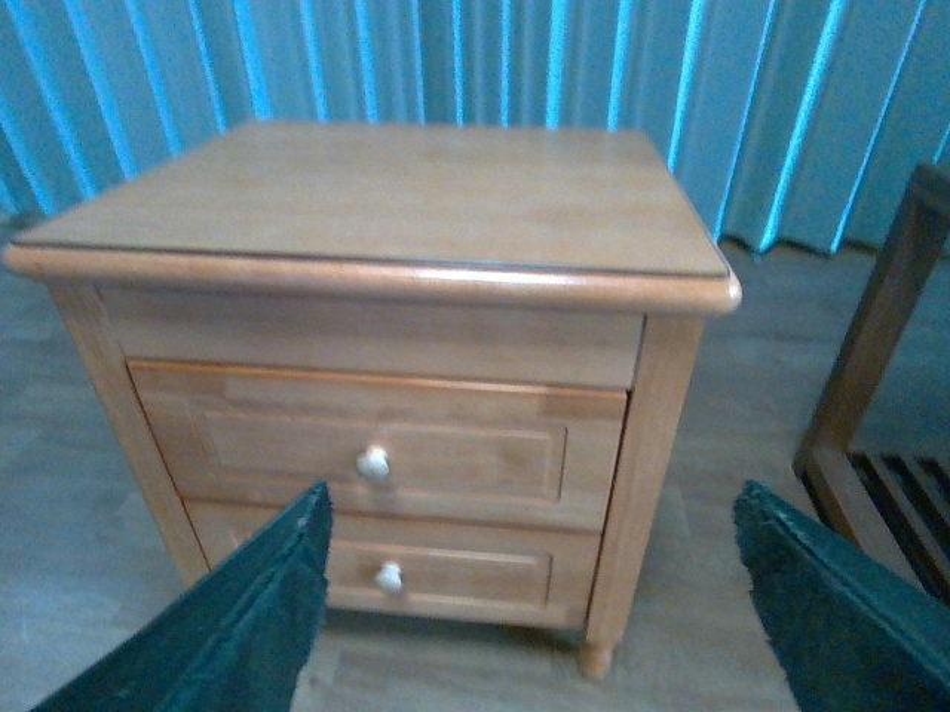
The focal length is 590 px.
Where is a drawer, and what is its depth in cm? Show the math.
Location: (477, 451)
Edges: (153, 432), (614, 461)
Span in the image = sqrt((614 - 153)**2 + (461 - 432)**2) = 462 px
Actual span ~ 37.1 cm
Depth = focal length * actual span / span in the image = 590 * 37.1 / 462 = 47.4 cm
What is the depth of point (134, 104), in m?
1.561
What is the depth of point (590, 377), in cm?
41.0
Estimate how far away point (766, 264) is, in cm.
164.3
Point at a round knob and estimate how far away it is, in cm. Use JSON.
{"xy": [388, 579], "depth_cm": 54.6}
